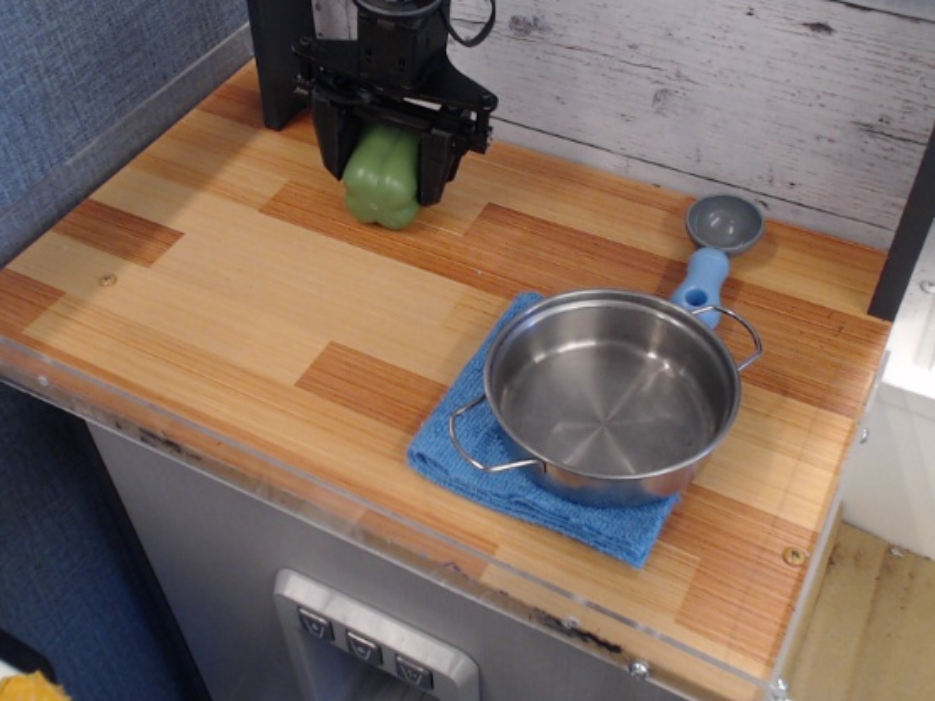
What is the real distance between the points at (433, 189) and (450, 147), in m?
0.029
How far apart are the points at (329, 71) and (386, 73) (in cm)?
4.0
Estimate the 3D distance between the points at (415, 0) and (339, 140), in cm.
9.6
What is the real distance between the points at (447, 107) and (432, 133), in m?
0.016
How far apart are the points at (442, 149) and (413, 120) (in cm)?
2.1
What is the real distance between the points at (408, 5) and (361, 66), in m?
0.044
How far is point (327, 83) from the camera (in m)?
0.493
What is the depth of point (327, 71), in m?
0.495
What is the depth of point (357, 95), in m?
0.496
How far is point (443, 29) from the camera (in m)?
0.488
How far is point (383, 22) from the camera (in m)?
0.450
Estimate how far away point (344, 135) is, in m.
0.514
